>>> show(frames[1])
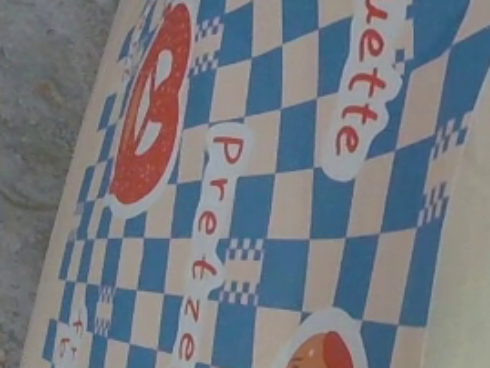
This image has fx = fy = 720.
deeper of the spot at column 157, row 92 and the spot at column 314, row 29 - The spot at column 157, row 92
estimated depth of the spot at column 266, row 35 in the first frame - 139 millimeters
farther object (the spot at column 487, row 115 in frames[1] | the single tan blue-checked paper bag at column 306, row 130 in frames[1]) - The spot at column 487, row 115 in frames[1]
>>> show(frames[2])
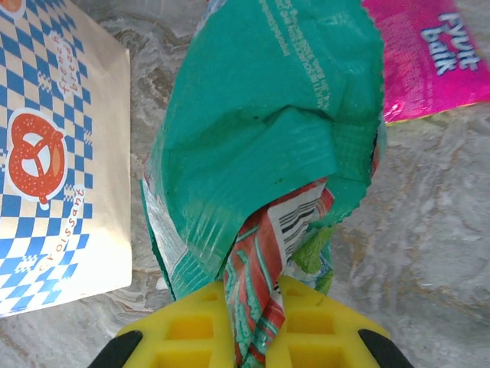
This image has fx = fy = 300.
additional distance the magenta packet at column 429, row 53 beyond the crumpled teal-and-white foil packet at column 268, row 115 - 180 millimeters
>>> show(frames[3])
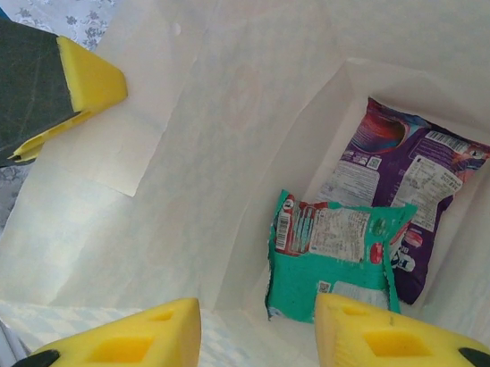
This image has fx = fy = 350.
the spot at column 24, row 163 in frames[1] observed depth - 322 millimeters
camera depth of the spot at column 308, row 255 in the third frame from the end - 111 millimeters
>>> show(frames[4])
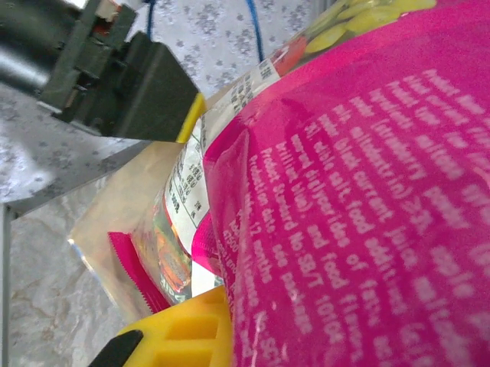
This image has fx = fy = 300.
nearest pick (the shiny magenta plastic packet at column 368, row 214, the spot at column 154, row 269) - The shiny magenta plastic packet at column 368, row 214
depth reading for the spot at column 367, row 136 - 56 millimeters
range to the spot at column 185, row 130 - 185 millimeters
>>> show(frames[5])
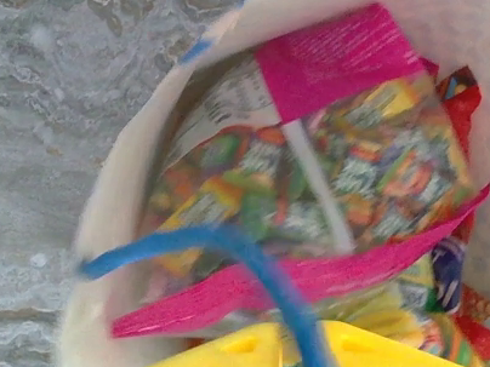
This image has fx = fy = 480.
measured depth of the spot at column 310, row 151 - 241 millimeters
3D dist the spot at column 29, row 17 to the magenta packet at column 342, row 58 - 262 millimeters
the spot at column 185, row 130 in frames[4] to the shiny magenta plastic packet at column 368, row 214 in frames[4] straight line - 152 millimeters
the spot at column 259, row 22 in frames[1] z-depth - 143 millimeters
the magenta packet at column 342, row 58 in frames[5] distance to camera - 255 millimeters
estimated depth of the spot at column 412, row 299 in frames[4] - 42 millimeters
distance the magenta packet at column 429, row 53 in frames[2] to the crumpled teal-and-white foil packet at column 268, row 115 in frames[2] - 251 millimeters
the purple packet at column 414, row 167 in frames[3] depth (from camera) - 312 millimeters
